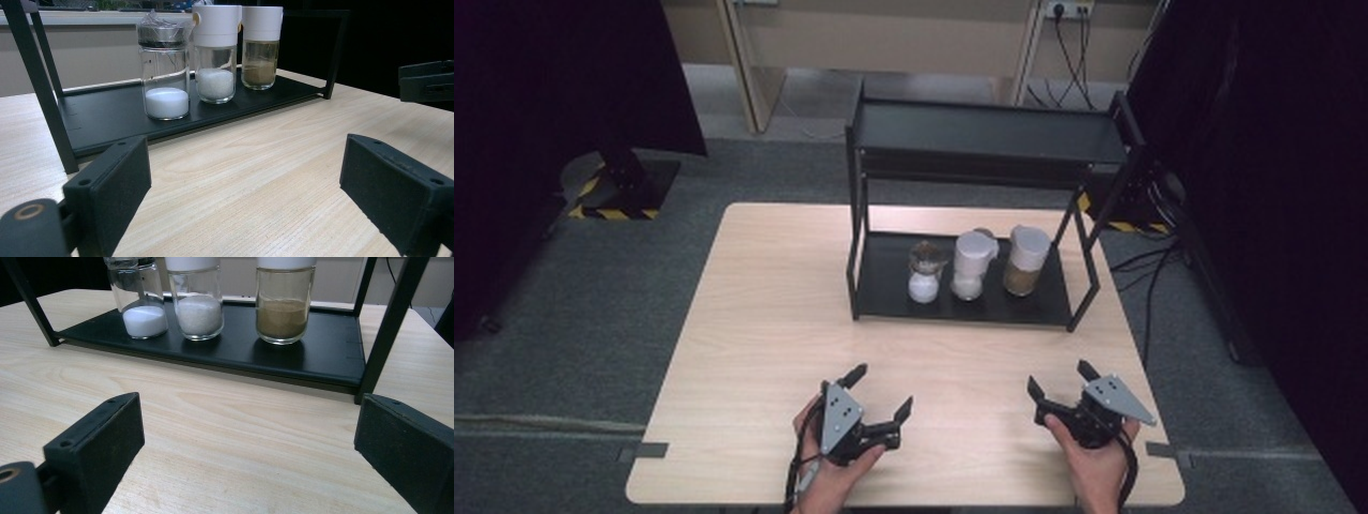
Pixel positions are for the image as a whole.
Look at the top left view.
The 3D distance between point <45, 84> and the white-capped jar at <214, 50> comes to 18.5 cm.
The vector from point <229, 50> to point <434, 229> has a length of 28.1 cm.
From point <7, 93> to point <371, 243> it is 171.6 cm.
Of point <133, 63> and the white-capped jar at <214, 50>, the more remote from the camera is point <133, 63>.
Measured from the camera, point <45, 84> is 17.5 cm away.
The distance separating point <133, 63> and point <253, 85> is roughly 143.4 cm.
The distance between the lens and point <7, 93> is 125.2 cm.
